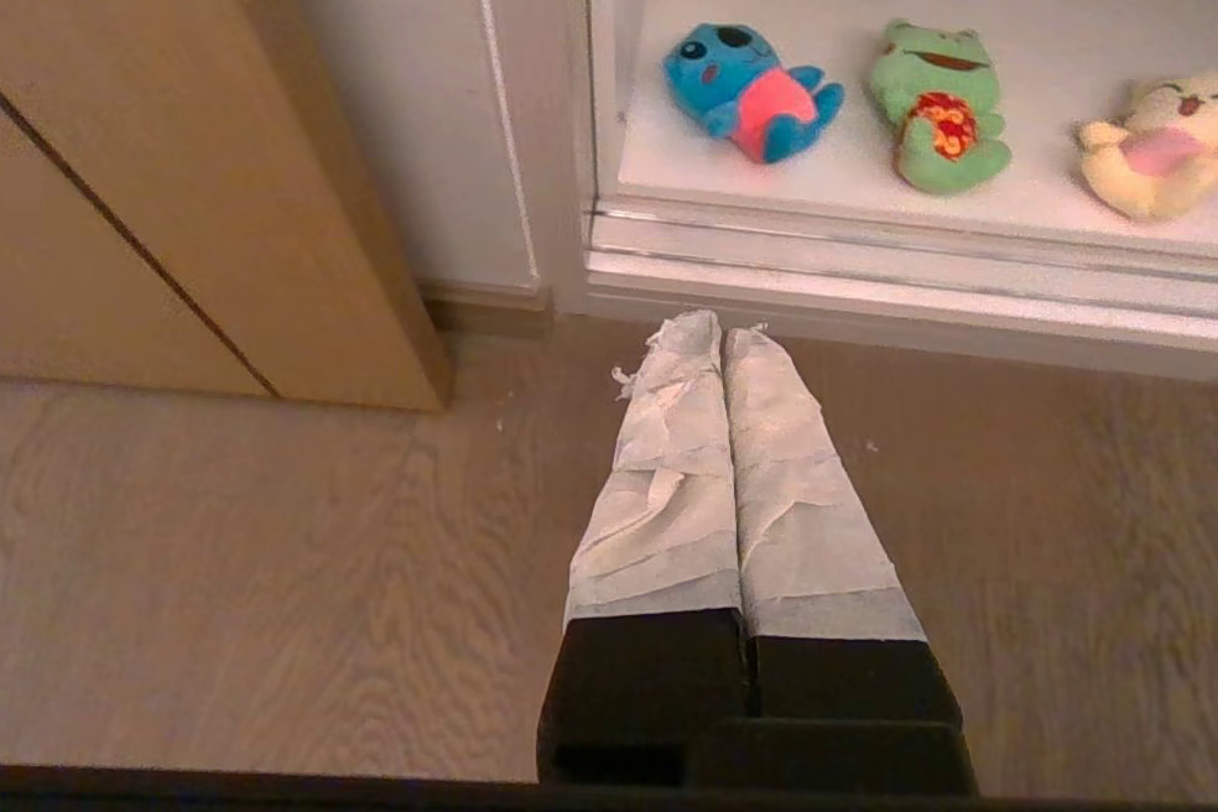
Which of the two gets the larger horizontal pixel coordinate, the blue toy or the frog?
the frog

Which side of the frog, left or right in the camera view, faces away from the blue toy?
right

